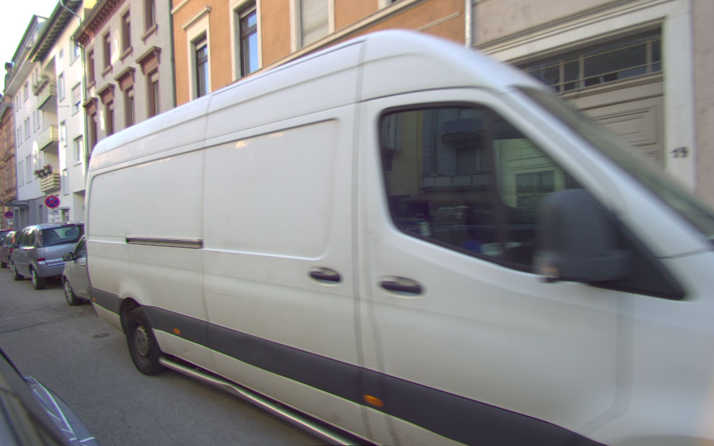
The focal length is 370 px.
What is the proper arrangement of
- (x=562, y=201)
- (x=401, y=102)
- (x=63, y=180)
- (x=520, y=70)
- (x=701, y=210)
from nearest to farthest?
1. (x=701, y=210)
2. (x=562, y=201)
3. (x=520, y=70)
4. (x=401, y=102)
5. (x=63, y=180)

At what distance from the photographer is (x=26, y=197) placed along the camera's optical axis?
3051 centimetres

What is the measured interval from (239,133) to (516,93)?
5.24 feet

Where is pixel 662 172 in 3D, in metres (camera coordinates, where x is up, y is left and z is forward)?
(0.16, -1.01, 1.21)

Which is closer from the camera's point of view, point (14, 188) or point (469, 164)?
point (469, 164)

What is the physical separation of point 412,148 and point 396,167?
12 centimetres

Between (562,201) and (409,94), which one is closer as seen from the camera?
(562,201)

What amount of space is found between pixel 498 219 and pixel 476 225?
171 millimetres

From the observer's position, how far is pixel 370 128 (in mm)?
1924

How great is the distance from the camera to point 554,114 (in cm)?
136

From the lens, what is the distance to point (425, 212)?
5.87ft

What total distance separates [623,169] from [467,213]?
1.78ft

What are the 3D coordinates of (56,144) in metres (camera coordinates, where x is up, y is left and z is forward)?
(4.73, 18.59, 23.40)

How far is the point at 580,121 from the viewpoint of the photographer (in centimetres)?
135

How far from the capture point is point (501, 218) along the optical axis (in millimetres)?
1525

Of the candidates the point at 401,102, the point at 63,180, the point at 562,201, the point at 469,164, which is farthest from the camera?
the point at 63,180

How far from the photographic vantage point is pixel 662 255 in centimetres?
121

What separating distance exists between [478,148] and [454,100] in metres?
0.28

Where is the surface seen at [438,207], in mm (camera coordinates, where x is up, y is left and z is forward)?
(63, -398, 1701)

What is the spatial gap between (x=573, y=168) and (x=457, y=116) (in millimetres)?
540

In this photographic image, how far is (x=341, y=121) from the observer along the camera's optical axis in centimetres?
207

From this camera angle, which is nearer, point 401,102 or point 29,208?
point 401,102

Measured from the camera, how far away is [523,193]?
57.6 inches
